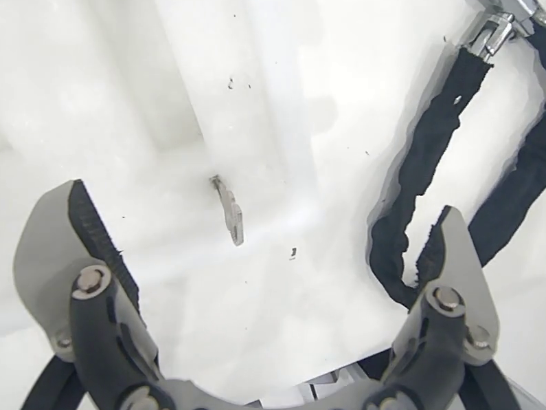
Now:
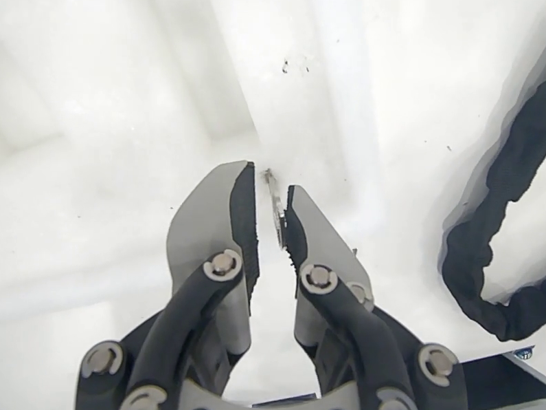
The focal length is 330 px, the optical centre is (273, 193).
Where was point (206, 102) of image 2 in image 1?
[156, 115]
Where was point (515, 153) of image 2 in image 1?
[418, 155]
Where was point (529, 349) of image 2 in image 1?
hidden
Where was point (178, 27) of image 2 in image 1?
[130, 47]
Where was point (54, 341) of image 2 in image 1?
out of view
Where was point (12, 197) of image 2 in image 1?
out of view
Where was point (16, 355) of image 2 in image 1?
out of view
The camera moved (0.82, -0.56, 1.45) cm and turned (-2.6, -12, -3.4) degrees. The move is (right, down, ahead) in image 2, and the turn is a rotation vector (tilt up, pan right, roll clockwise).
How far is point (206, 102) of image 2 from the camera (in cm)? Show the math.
In image 1: (156, 115)
Lens distortion: small
Corrected for the turn = (156, 115) rotated by (2.6, 12, 3.4) degrees = (233, 99)
Parallax in x = 233 - 206 = 27 px
Pixels from centre = 233 - 273 = -40 px
Depth = (focal length * move right - pixels from centre * move ahead) / parallax = (330 * 0.82 - (-40) * 1.45) / 27 = (270.6 - (-58)) / 27 = 328.6 / 27 = 12.2 cm
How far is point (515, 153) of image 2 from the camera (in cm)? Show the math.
In image 1: (418, 155)
Lens distortion: too large to triangulate
Estimated depth ≈ 16.5 cm
